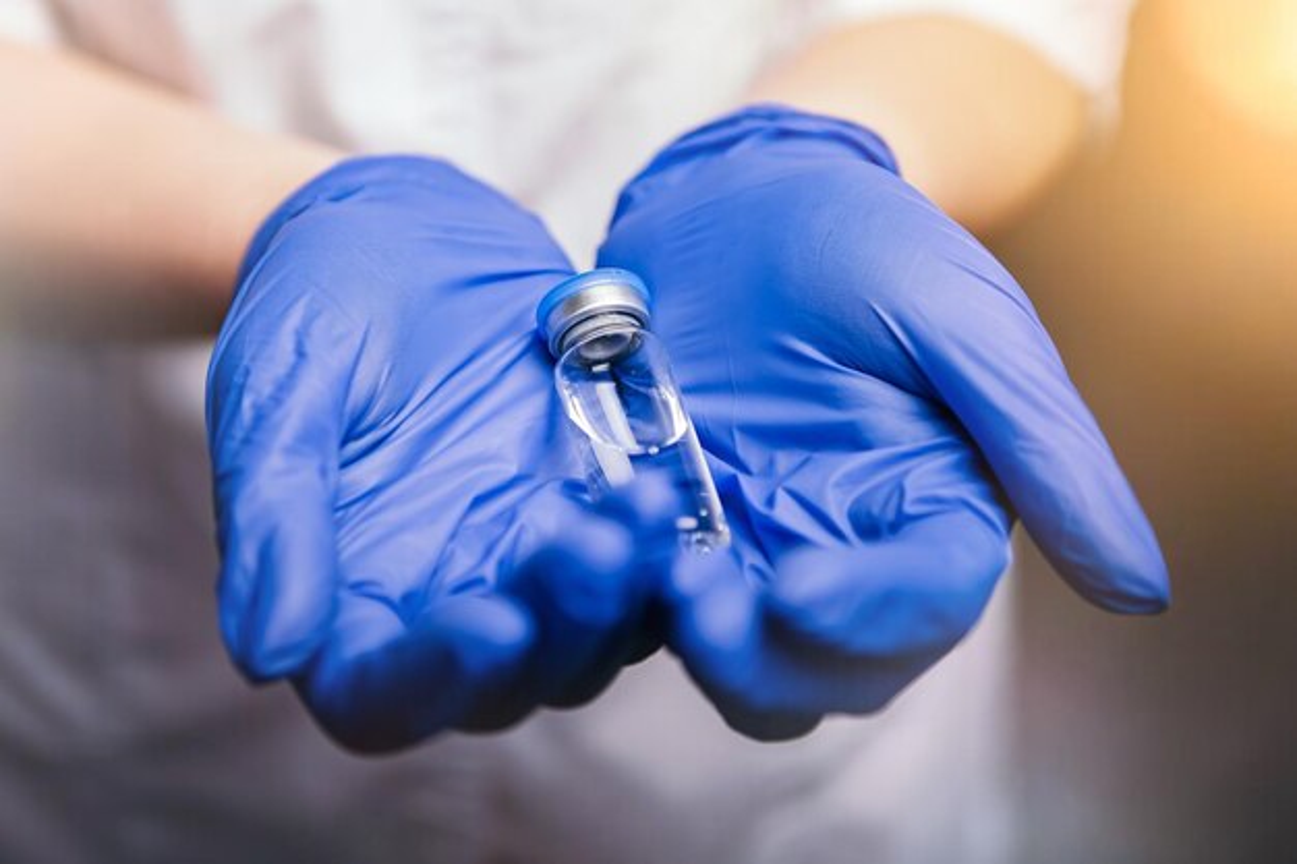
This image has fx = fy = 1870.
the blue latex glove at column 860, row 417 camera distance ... 14.0 inches
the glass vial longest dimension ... 2.4 inches
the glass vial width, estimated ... 0.9 inches
